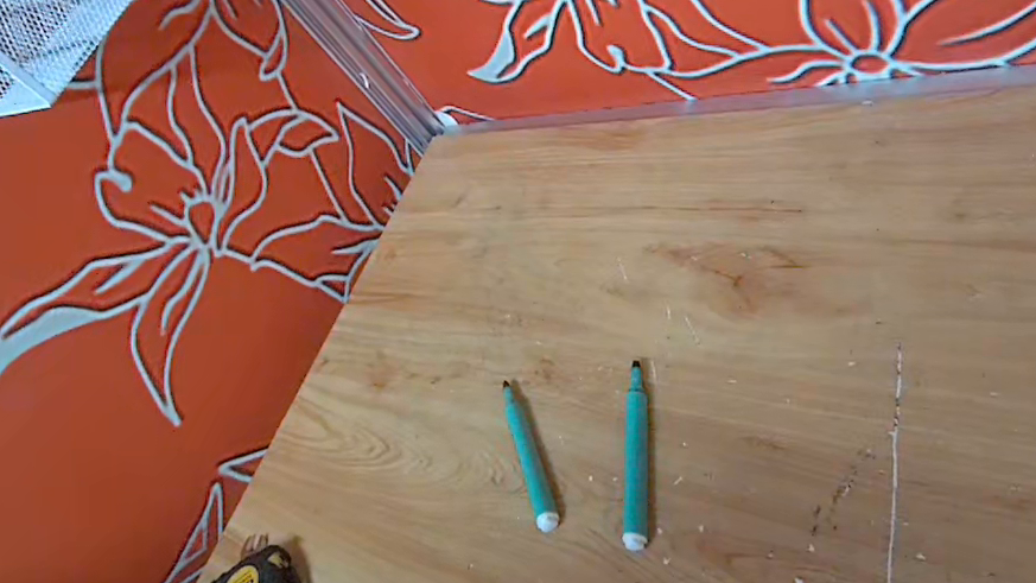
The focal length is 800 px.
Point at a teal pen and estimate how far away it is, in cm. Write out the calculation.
Location: (522, 435)
Edges: (509, 381), (551, 531)
Span in pixels = sqrt((551 - 509)^2 + (531 - 381)^2) = 156 px
Physical span ≈ 11.7 cm
Distance from the camera = focal length * physical span / span in pixels = 800 * 11.7 / 156 = 60.0 cm
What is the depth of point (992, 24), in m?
0.543
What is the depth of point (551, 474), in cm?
56.6
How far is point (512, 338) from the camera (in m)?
0.666
